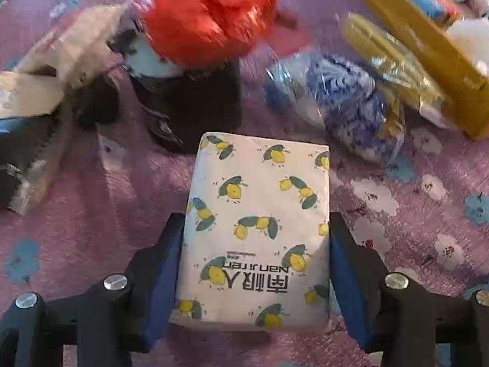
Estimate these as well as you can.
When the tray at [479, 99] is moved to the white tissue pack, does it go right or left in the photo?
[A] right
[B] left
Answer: B
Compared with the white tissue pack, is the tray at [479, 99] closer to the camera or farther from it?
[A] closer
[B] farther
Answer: B
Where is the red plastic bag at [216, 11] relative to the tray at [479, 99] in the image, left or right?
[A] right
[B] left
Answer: B
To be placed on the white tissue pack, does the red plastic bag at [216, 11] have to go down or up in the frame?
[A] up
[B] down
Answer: B
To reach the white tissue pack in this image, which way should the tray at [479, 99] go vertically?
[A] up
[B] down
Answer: B
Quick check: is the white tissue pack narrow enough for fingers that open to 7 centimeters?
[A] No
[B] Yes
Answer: B
